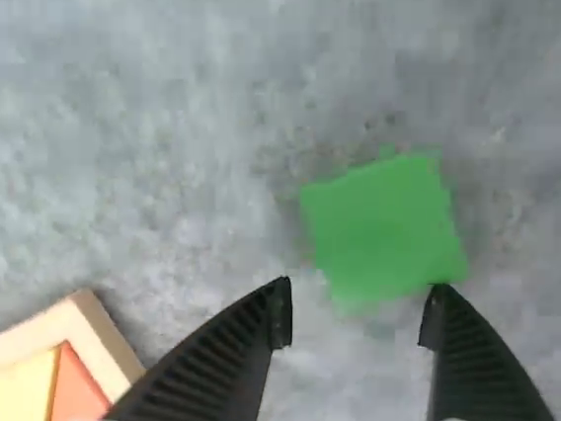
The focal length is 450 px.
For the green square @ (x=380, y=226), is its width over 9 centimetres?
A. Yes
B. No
B
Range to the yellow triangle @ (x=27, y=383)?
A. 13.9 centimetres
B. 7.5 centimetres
A
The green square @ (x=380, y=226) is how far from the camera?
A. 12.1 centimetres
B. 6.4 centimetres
A
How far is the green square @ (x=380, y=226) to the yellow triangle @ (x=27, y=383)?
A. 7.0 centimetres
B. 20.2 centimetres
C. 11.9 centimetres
C
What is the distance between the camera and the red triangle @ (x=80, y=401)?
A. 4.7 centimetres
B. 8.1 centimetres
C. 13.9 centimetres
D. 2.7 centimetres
C
